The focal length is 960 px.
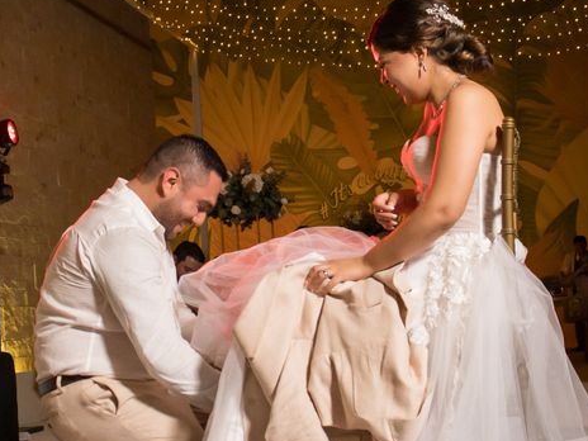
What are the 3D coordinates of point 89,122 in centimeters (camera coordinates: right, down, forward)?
(-167, -80, 777)

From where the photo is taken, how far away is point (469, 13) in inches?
356

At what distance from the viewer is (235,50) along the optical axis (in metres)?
9.37

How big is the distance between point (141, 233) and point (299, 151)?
6812mm

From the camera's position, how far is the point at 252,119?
936cm

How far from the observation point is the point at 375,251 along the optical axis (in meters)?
2.34

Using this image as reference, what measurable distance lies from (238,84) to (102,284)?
275 inches

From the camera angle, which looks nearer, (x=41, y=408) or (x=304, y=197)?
(x=41, y=408)

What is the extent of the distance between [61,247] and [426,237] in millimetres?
1016

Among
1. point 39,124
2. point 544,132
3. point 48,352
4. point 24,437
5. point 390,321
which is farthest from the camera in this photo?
point 544,132

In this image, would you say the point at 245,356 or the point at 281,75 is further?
the point at 281,75

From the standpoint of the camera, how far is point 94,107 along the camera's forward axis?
25.9 feet

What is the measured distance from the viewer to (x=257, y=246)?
2658 millimetres

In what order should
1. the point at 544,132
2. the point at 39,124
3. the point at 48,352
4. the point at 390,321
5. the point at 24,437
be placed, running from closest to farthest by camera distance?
the point at 390,321, the point at 48,352, the point at 24,437, the point at 39,124, the point at 544,132

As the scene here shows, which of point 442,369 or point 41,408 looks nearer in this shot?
point 442,369

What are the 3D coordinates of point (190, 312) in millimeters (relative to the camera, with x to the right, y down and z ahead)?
(-305, 271, 2820)

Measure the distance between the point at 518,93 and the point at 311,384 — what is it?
7395mm

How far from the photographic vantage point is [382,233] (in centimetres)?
853

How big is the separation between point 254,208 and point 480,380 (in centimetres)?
546

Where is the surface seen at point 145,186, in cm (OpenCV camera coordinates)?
(-43, -10, 275)

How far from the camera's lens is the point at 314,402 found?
2.20m

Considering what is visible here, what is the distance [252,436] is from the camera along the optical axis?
2.24 m

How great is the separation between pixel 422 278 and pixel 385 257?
0.12 metres
